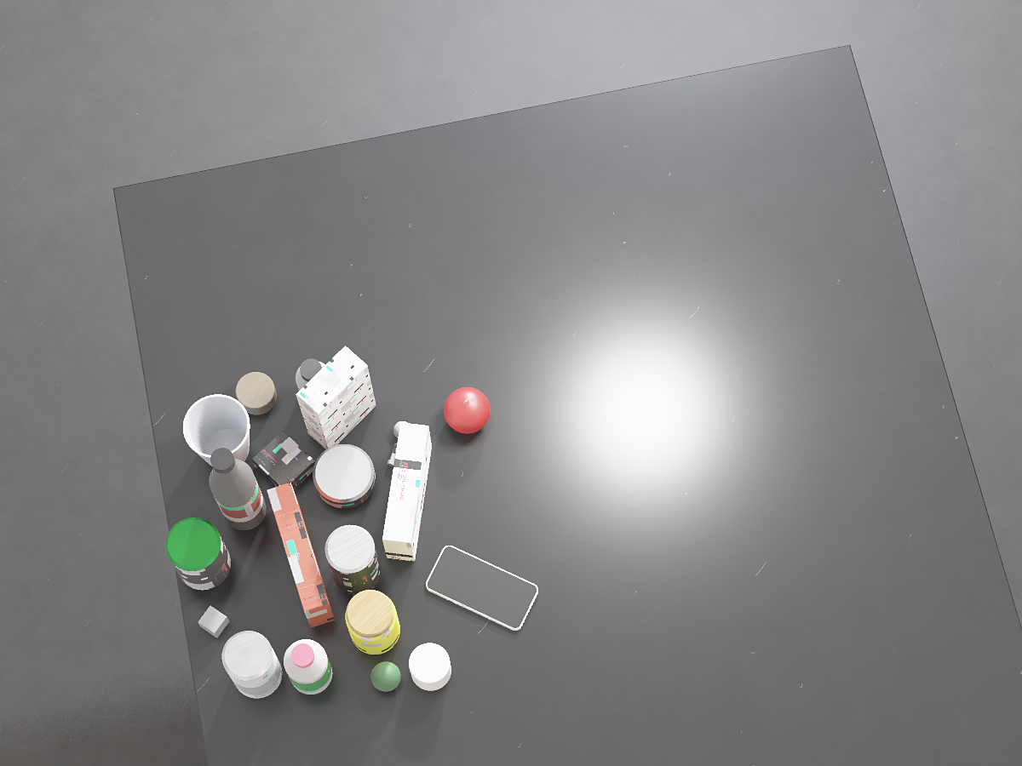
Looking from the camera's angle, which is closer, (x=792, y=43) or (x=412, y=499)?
(x=412, y=499)

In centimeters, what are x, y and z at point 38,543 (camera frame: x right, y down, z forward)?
(-79.9, 27.2, 374.9)

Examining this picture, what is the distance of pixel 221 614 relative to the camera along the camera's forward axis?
2.99 metres

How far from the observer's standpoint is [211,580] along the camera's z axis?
9.813 feet

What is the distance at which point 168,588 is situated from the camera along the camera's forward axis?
3.72 m

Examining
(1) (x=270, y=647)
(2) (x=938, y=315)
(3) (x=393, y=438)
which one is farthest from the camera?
(2) (x=938, y=315)

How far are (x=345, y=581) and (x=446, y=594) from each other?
0.479ft

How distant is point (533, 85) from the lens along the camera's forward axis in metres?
4.03

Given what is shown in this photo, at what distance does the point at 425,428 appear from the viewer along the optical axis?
3.00m

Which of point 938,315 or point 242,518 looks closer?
point 242,518

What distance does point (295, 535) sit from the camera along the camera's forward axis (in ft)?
9.70

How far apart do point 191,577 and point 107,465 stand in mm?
880

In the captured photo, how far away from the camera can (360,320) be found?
124.44 inches

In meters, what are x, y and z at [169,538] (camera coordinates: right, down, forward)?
(-0.454, 0.206, 2.942)

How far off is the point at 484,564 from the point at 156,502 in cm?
93.5

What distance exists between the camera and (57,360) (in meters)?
3.86

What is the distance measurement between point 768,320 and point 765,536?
0.32m
